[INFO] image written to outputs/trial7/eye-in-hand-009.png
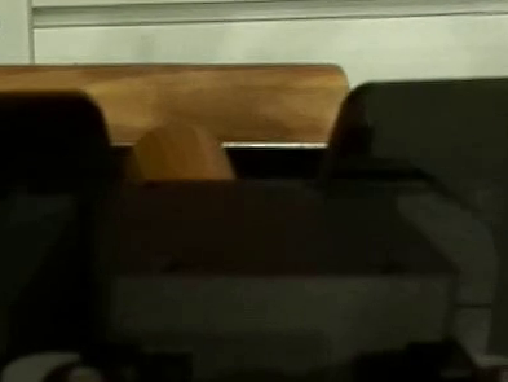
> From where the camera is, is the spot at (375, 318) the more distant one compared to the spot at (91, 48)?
no
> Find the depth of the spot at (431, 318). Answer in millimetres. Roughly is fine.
about 146 millimeters
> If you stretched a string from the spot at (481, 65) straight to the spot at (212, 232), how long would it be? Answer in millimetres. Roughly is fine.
about 307 millimeters
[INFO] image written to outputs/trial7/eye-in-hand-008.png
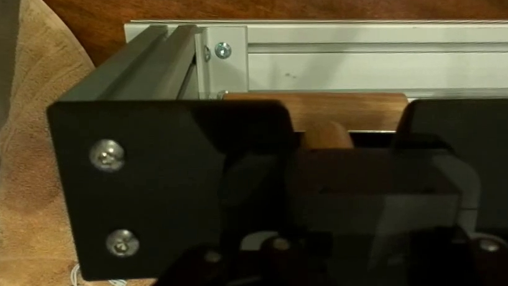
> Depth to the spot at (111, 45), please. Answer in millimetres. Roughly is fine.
about 428 millimeters
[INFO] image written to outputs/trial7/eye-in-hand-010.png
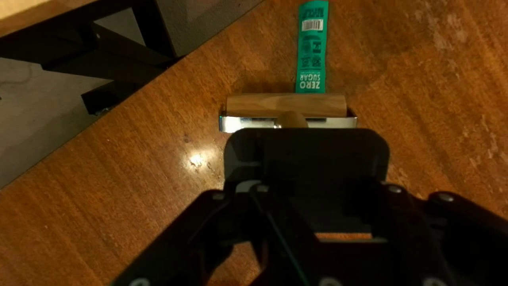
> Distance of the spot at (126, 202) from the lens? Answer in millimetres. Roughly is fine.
about 360 millimeters
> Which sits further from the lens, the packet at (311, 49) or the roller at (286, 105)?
the packet
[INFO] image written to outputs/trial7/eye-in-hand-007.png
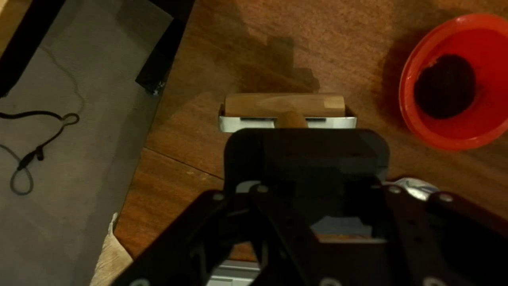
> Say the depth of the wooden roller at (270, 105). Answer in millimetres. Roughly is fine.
about 245 millimeters
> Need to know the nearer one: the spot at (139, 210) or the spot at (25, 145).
the spot at (139, 210)
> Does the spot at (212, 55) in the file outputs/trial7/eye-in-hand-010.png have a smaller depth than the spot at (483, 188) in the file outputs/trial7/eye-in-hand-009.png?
no
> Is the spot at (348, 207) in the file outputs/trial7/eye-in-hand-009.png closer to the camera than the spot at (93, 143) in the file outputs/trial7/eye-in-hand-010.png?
yes
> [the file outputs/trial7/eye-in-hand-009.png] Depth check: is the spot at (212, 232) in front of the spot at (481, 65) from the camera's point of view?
yes
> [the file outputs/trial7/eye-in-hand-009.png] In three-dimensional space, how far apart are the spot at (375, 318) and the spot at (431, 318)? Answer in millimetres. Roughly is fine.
about 8 millimeters
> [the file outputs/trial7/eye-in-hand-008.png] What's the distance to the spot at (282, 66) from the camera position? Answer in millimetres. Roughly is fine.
about 395 millimeters
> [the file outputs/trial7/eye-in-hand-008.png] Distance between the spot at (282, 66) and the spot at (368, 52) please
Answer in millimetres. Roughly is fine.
about 75 millimeters
